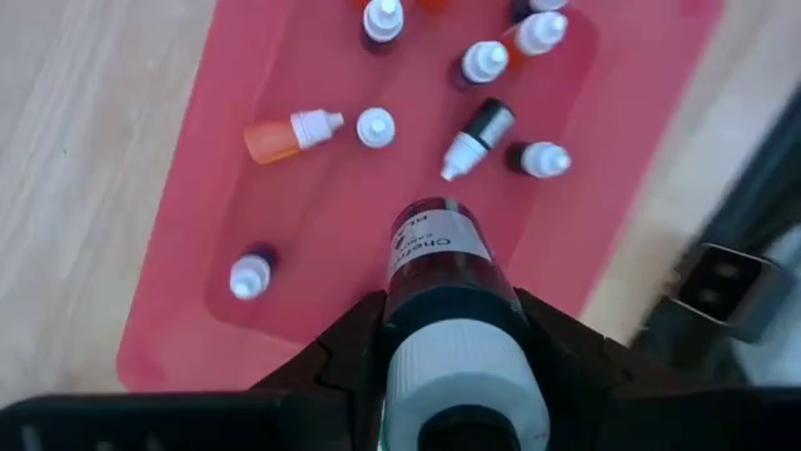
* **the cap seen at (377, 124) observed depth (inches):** 8
